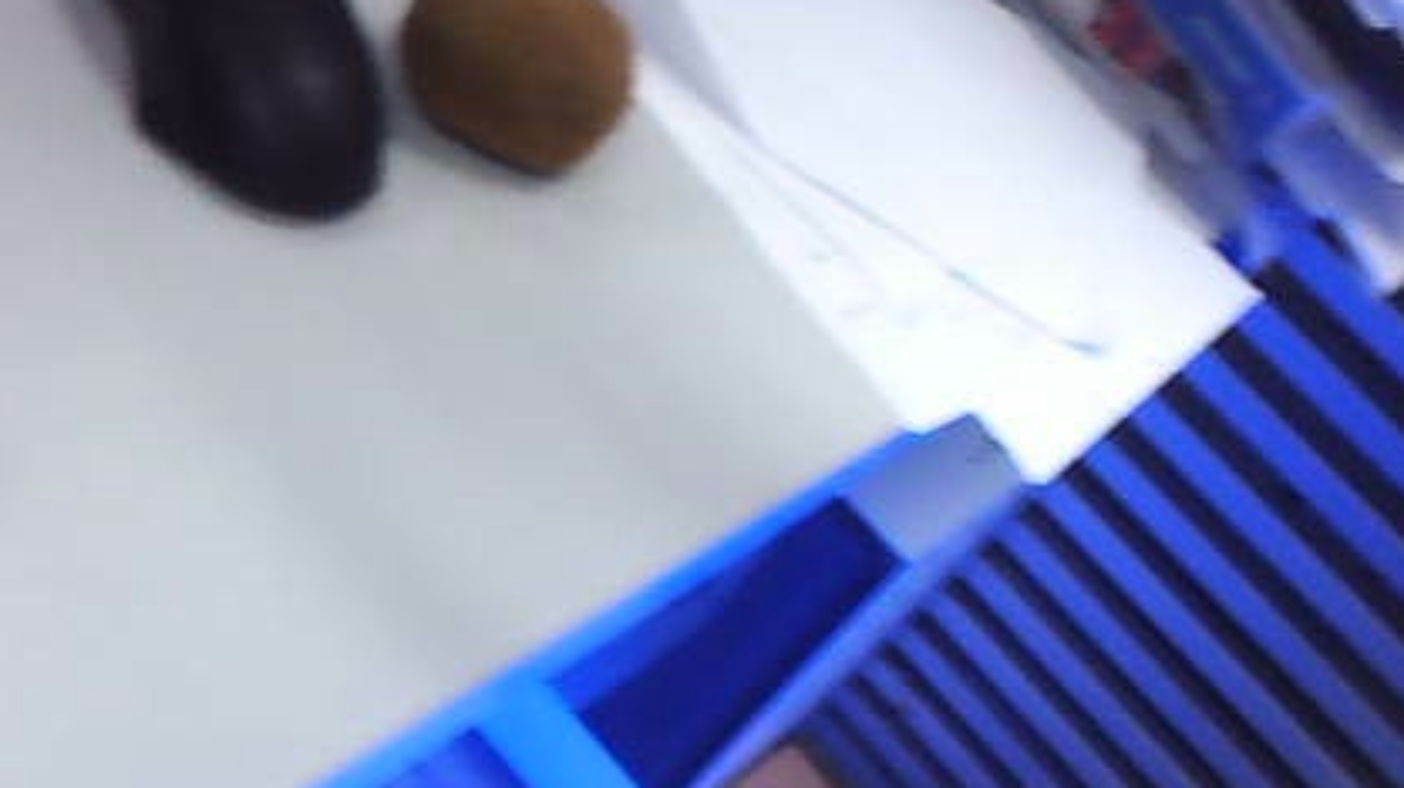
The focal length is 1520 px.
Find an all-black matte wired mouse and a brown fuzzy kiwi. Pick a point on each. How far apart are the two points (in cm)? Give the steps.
All-black matte wired mouse: pixel (254, 75), depth: about 38.8 cm
Brown fuzzy kiwi: pixel (516, 58), depth: about 42.9 cm
Offset across the image: about 6.4 cm
Depth offset = 42.9 - 38.8 = 4.1 cm
Straight-line distance = sqrt(offset across the image^2 + depth offset^2) = sqrt(6.4^2 + 4.1^2) = 7.6 cm
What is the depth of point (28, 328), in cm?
34.7
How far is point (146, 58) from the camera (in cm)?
39.4
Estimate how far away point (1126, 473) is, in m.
1.041
